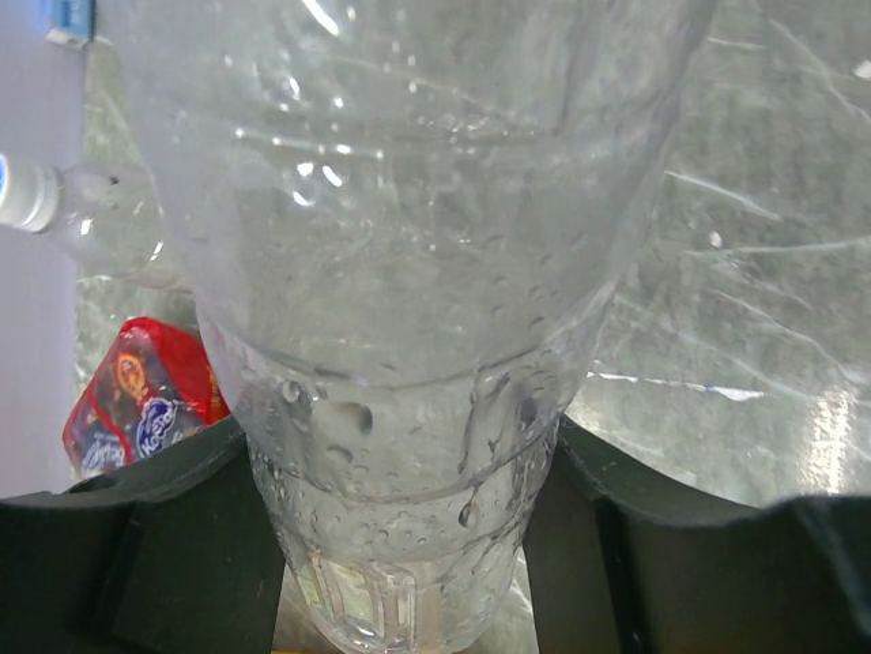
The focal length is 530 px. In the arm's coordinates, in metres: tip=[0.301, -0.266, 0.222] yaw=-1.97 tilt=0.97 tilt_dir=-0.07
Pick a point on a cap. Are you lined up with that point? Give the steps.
Cap: pixel (29, 184)
Spot straight below the gripper: (565, 363)
Offset right in the picture ~ -0.191 m
Offset up in the picture ~ 0.079 m
Picture right, in the arm's axes = (cos(yaw), sin(yaw)) = (cos(-1.97), sin(-1.97)) = (-0.389, -0.921)
Picture up, in the arm's axes = (-sin(yaw), cos(yaw)) = (0.921, -0.389)
Move = offset right * picture right + offset up * picture up = -0.191 * (-0.389, -0.921) + 0.079 * (0.921, -0.389) = (0.147, 0.145) m
New position = tip + move = (0.301, -0.266) + (0.147, 0.145) = (0.448, -0.121) m
Length of the move = sqrt(0.147**2 + 0.145**2) = 0.206 m
Lined up (within 0.02 m)? 0.206 >= 0.02, so no
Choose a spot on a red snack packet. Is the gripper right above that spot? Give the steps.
Red snack packet: pixel (150, 395)
Spot straight below the gripper: (565, 363)
Offset right in the picture ~ -0.295 m
Offset up in the picture ~ -0.032 m
Picture right, in the arm's axes = (cos(yaw), sin(yaw)) = (cos(-1.97), sin(-1.97)) = (-0.389, -0.921)
Picture up, in the arm's axes = (-sin(yaw), cos(yaw)) = (0.921, -0.389)
Move = offset right * picture right + offset up * picture up = -0.295 * (-0.389, -0.921) + (-0.032) * (0.921, -0.389) = (0.085, 0.284) m
New position = tip + move = (0.301, -0.266) + (0.085, 0.284) = (0.386, 0.018) m
Length of the move = sqrt(0.085**2 + 0.284**2) = 0.296 m
Lined up (within 0.02 m)? 0.296 >= 0.02, so no
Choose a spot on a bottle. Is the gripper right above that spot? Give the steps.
Bottle: pixel (98, 211)
Spot straight below the gripper: (565, 363)
Offset right in the picture ~ -0.191 m
Offset up in the picture ~ 0.075 m
Picture right, in the arm's axes = (cos(yaw), sin(yaw)) = (cos(-1.97), sin(-1.97)) = (-0.389, -0.921)
Picture up, in the arm's axes = (-sin(yaw), cos(yaw)) = (0.921, -0.389)
Move = offset right * picture right + offset up * picture up = -0.191 * (-0.389, -0.921) + 0.075 * (0.921, -0.389) = (0.143, 0.147) m
New position = tip + move = (0.301, -0.266) + (0.143, 0.147) = (0.444, -0.119) m
Length of the move = sqrt(0.143**2 + 0.147**2) = 0.205 m
Lined up (within 0.02 m)? 0.205 >= 0.02, so no
